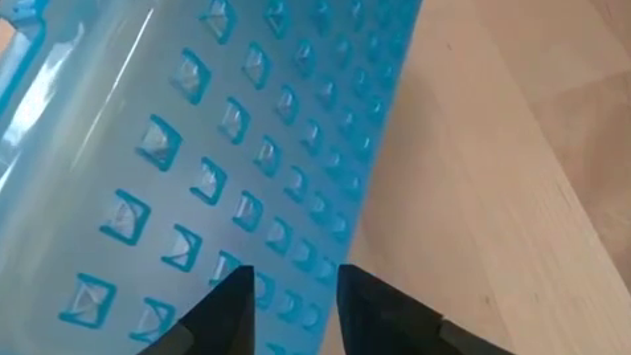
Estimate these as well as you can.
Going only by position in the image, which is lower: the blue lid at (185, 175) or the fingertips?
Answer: the fingertips
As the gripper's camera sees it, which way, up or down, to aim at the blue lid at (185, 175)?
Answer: up
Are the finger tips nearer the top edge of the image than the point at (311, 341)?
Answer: yes
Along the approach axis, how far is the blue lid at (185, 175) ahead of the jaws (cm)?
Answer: 1.2
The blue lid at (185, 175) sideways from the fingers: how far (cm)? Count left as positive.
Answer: 3.1
